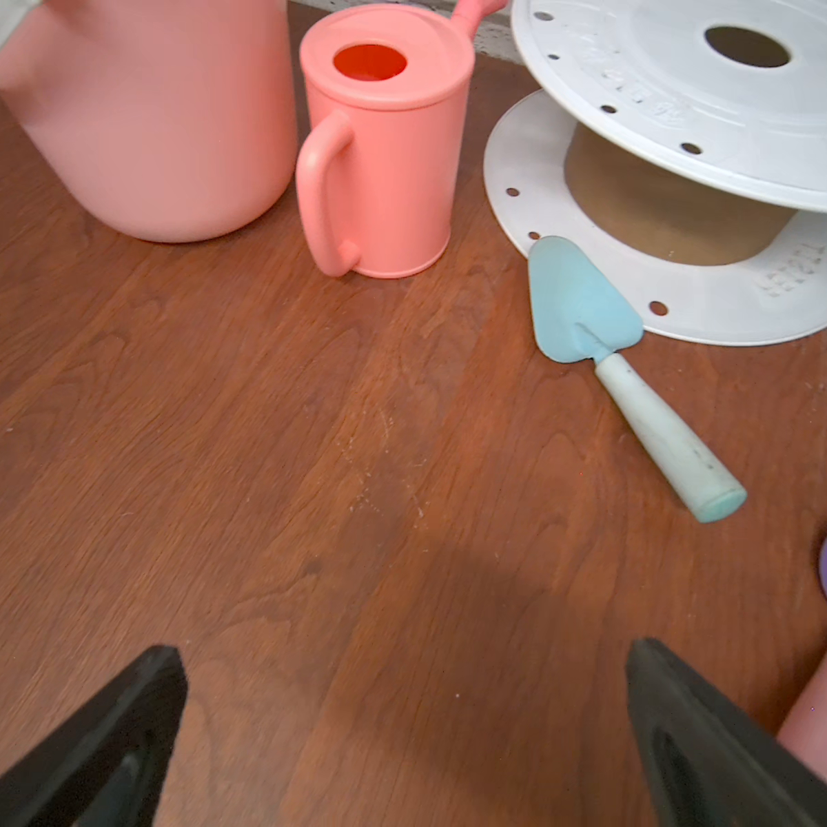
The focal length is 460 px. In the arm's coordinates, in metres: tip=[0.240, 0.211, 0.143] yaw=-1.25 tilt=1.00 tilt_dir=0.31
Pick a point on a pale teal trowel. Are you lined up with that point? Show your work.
Pale teal trowel: pixel (587, 322)
Spot straight below the gripper: (405, 690)
Offset right in the image ≈ 0.118 m
Offset up in the image ≈ 0.196 m
Image right, in the arm's axes = (cos(yaw), sin(yaw)) = (cos(-1.25), sin(-1.25)) = (0.315, -0.949)
Image up, in the arm's axes = (-sin(yaw), cos(yaw)) = (0.949, 0.315)
Move = offset right × image right + offset up × image up = 0.118 × (0.315, -0.949) + 0.196 × (0.949, 0.315) = (0.223, -0.050) m
Target = tip + move = (0.240, 0.211) + (0.223, -0.050) = (0.463, 0.161) m
Length of the move = √(0.223² + (-0.050)²) = 0.229 m
Lined up (within 0.02 m)? 0.229 ≥ 0.02, so no
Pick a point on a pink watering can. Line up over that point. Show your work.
Pink watering can: pixel (384, 58)
Spot straight below the gripper: (405, 690)
Offset right in the image ≈ -0.015 m
Offset up in the image ≈ 0.284 m
Image right, in the arm's axes = (cos(yaw), sin(yaw)) = (cos(-1.25), sin(-1.25)) = (0.315, -0.949)
Image up, in the arm's axes = (-sin(yaw), cos(yaw)) = (0.949, 0.315)
Move = offset right × image right + offset up × image up = -0.015 × (0.315, -0.949) + 0.284 × (0.949, 0.315) = (0.265, 0.104) m
Target = tip + move = (0.240, 0.211) + (0.265, 0.104) = (0.505, 0.315) m
Length of the move = √(0.265² + 0.104²) = 0.285 m
Already lined up (within 0.02 m)? 0.285 ≥ 0.02, so no
